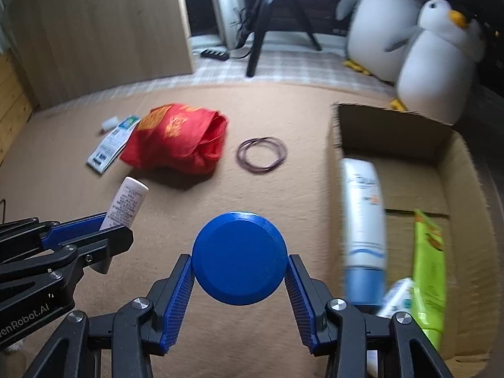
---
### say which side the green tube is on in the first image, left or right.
Right.

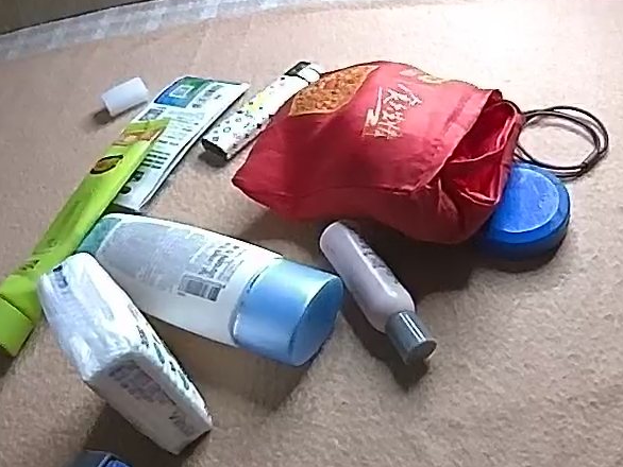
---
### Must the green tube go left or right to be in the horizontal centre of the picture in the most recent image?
Right.

